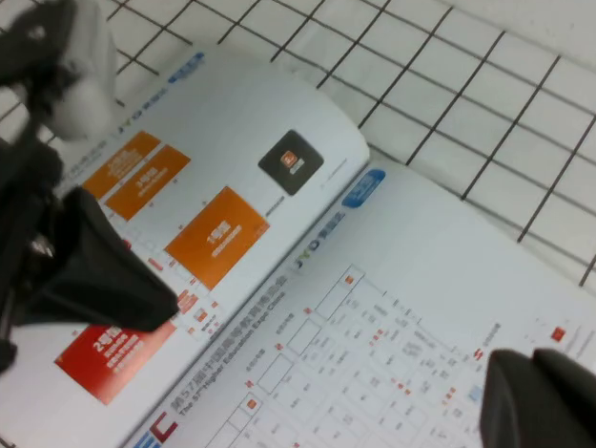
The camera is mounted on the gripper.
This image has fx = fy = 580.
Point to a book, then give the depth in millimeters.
<376, 282>, 388 mm
